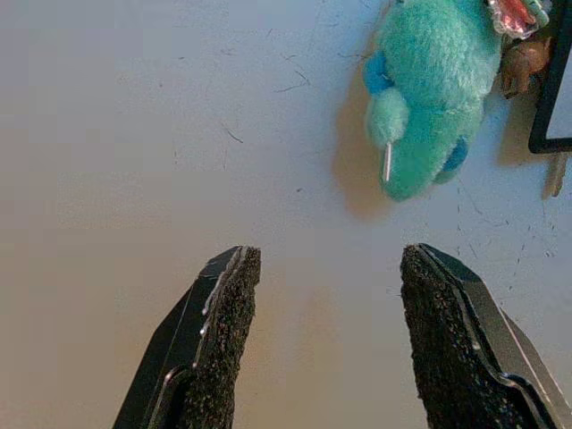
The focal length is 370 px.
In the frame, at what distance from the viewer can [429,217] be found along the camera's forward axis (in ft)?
0.598

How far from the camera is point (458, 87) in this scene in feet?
0.426

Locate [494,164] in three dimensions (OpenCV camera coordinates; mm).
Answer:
(99, -24, 175)

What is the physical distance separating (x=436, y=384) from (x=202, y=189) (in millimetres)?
142

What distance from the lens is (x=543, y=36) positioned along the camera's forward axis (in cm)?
14.1

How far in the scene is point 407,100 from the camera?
13.6cm

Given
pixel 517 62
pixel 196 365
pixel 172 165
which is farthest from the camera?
pixel 172 165

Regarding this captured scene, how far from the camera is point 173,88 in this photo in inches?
6.93

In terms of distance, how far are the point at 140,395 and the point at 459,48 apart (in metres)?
0.140

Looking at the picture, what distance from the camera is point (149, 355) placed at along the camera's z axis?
7.1cm

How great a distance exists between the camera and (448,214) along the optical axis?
18.3 cm

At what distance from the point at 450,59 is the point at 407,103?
0.065 feet

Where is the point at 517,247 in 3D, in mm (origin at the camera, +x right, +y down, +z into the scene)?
(119, 18, 190)

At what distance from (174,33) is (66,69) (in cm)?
5.6

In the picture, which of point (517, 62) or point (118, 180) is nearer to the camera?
point (517, 62)

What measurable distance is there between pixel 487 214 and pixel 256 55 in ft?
0.453

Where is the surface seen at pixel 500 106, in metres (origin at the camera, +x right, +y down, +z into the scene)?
(0.096, -0.049, 0.165)

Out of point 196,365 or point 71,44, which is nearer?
point 196,365

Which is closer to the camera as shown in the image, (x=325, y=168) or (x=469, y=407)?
(x=469, y=407)

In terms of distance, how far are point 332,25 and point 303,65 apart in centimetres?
2.1

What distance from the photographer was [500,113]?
0.167 metres

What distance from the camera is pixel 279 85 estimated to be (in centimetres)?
17.3

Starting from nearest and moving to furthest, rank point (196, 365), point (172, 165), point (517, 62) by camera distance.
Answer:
point (196, 365) → point (517, 62) → point (172, 165)
